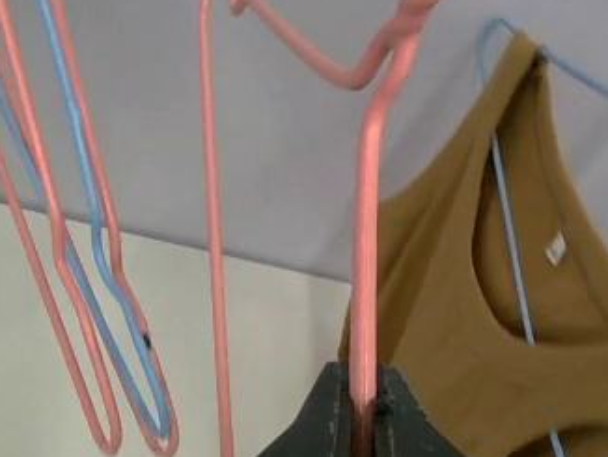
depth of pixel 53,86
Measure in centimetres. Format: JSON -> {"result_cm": 59.0}
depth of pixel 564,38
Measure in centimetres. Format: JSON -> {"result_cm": 53.4}
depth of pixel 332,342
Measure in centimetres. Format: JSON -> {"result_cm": 71.3}
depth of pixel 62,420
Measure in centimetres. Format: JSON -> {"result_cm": 58.0}
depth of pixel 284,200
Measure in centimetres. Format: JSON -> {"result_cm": 67.3}
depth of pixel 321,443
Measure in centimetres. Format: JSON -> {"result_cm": 10.0}
